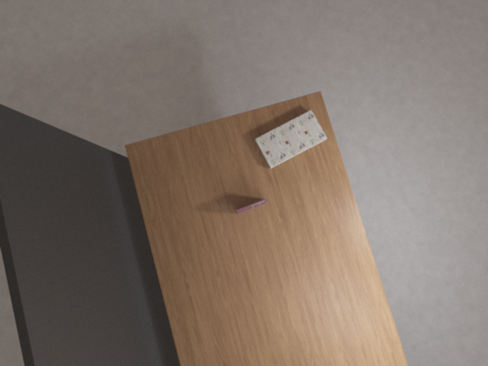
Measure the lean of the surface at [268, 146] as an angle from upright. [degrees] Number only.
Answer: 90
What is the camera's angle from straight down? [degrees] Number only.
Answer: 5
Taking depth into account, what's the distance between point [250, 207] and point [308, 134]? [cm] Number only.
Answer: 37.5
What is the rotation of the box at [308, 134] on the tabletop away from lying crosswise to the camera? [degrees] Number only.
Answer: 28
